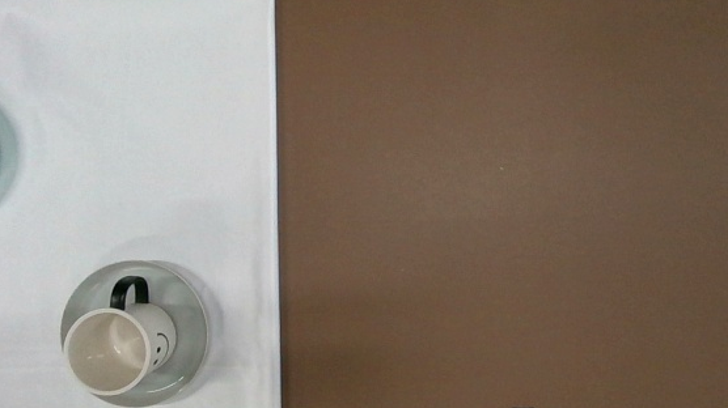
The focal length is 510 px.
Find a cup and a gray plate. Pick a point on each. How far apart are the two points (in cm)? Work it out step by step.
Cup: pixel (121, 343), depth ≈ 63.7 cm
Gray plate: pixel (170, 292), depth ≈ 63.8 cm
Gap in the image plane ≈ 9.1 cm
Depth gap = 63.8 - 63.7 = 0.1 cm
Straight-line distance = √(gap in the image plane² + depth gap²) = √(9.1² + 0.1²) = 9.1 cm
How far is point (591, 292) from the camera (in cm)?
64.1
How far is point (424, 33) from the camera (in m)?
0.641
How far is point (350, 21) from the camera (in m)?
0.641
